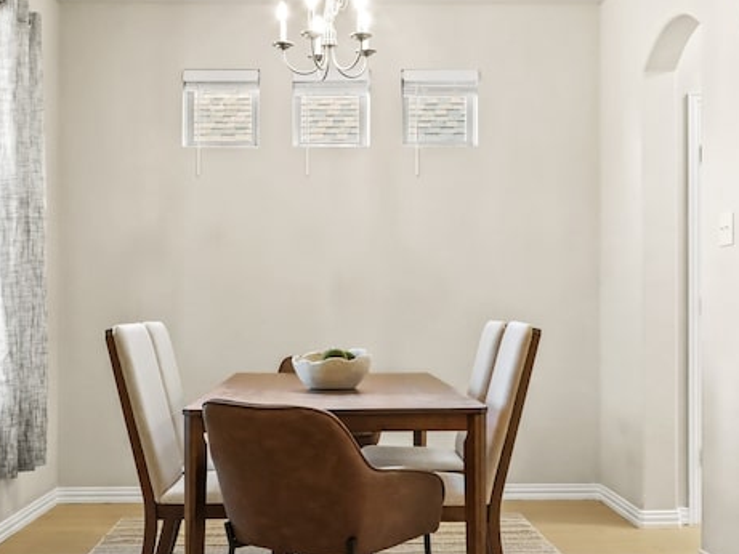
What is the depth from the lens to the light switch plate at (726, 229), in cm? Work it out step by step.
Edges: (726, 211), (726, 246)
Physical size across the line of sight ≈ 12.9 cm
Apparent size = 246 - 211 = 35 px
Focal length ≈ 880 px
Distance = focal length × physical size / apparent size = 880 × 12.9 / 35 = 324.3 cm
